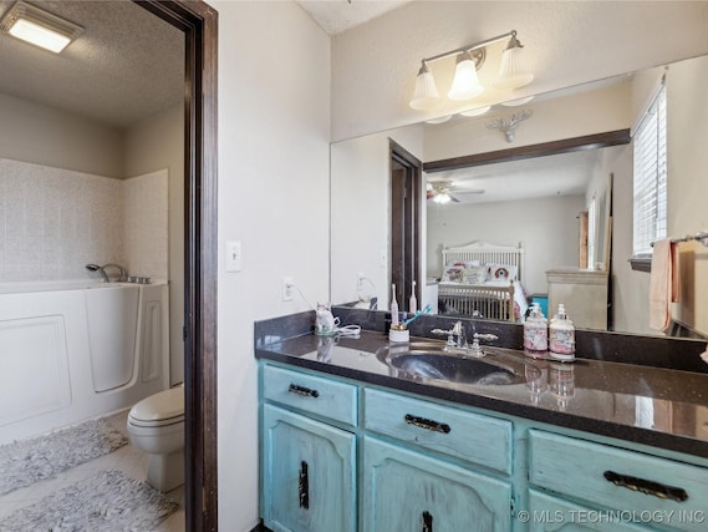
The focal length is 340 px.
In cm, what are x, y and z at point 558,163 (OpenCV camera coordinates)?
(81, -41, 139)

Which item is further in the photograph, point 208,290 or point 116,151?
point 116,151

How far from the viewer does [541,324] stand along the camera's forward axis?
4.18ft

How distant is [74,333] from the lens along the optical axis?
2419 mm

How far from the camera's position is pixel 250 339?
55.1 inches

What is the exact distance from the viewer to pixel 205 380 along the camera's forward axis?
1227 mm

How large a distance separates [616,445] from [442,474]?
1.42 ft

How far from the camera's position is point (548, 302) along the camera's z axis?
138cm

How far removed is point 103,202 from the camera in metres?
3.20

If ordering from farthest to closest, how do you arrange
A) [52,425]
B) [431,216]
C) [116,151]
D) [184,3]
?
[116,151], [52,425], [431,216], [184,3]

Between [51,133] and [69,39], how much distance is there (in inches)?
52.3

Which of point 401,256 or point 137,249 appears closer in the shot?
point 401,256

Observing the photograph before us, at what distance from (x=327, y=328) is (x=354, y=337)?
0.43 ft

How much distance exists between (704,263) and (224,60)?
5.66 feet

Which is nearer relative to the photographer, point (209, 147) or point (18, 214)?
point (209, 147)

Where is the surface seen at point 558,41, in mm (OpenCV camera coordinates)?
(771, -847, 1319)

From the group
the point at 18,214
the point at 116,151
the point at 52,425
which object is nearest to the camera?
the point at 52,425

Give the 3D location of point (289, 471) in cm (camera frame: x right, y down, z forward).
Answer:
(-25, 78, 131)

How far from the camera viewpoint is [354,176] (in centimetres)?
186

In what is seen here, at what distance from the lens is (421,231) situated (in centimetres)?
171

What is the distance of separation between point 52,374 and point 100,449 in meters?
0.68

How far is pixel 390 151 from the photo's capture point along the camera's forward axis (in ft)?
5.71

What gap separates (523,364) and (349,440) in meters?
0.65
